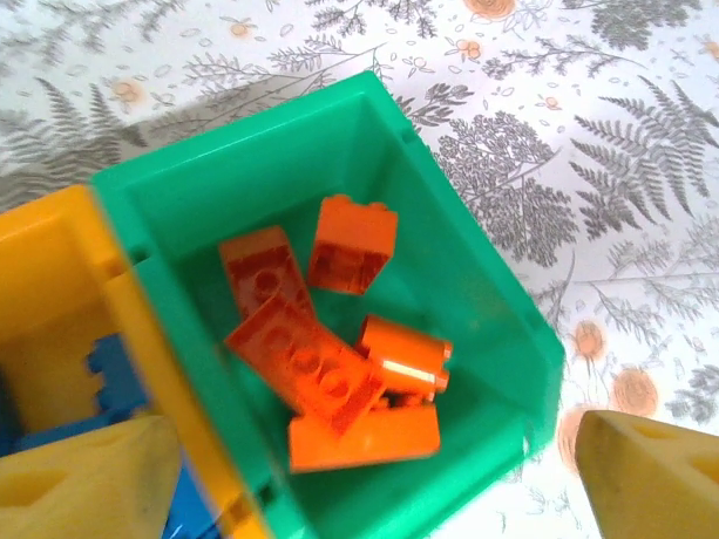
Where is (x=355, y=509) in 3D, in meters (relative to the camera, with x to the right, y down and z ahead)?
(-0.001, 0.103, 0.195)

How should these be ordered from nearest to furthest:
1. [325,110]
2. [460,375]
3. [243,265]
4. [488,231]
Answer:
[325,110] → [243,265] → [460,375] → [488,231]

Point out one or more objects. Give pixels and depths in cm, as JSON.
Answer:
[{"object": "legos", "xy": [307, 363], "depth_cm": 19.3}, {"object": "containers", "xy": [465, 261], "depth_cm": 18.5}]

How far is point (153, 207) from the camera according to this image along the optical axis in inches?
7.05

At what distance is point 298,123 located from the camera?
0.602 ft

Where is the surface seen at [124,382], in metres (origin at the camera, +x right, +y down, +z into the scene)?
(-0.093, 0.045, 0.183)

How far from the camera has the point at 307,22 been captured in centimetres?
29.4

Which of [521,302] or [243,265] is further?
[243,265]

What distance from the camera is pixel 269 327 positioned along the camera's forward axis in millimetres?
197

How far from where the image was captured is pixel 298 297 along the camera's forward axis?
0.710 ft

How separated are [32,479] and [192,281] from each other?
16.2 centimetres

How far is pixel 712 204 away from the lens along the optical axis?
0.995 ft

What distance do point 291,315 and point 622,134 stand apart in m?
0.263

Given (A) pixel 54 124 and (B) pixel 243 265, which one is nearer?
(B) pixel 243 265

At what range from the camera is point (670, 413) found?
25.4 cm

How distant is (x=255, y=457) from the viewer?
142mm

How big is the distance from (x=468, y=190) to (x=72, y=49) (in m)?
0.244

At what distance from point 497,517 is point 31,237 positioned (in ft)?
0.767
